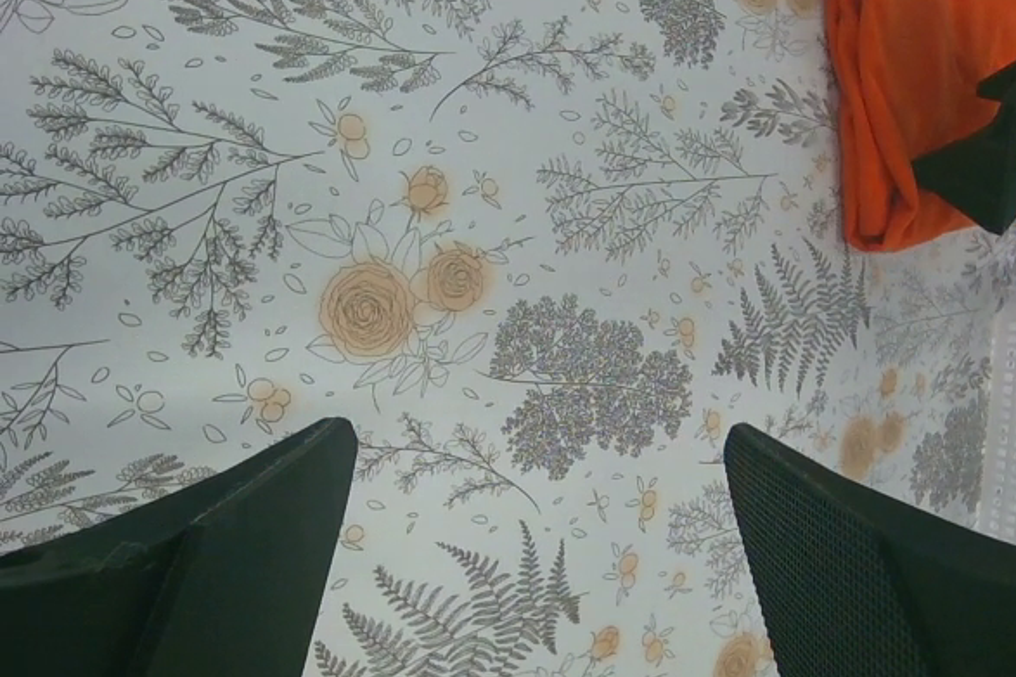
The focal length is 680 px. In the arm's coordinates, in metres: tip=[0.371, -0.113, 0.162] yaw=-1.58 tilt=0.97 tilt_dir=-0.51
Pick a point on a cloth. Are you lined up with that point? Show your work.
Cloth: at (932, 11)
Spot straight below the gripper: (327, 376)
Error right in the image ≈ 0.374 m
Error up in the image ≈ 0.216 m
Image right, in the arm's axes = (cos(yaw), sin(yaw)) = (cos(-1.58), sin(-1.58)) = (-0.009, -1.000)
Image up, in the arm's axes = (-sin(yaw), cos(yaw)) = (1.000, -0.009)
Move = error right × image right + error up × image up = 0.374 × (-0.009, -1.000) + 0.216 × (1.000, -0.009) = (0.213, -0.376) m
New position = tip + move = (0.371, -0.113) + (0.213, -0.376) = (0.584, -0.489) m
Distance to move = √(0.213² + (-0.376)²) = 0.432 m
Lined up (within 0.02 m)? 0.432 ≥ 0.02, so no
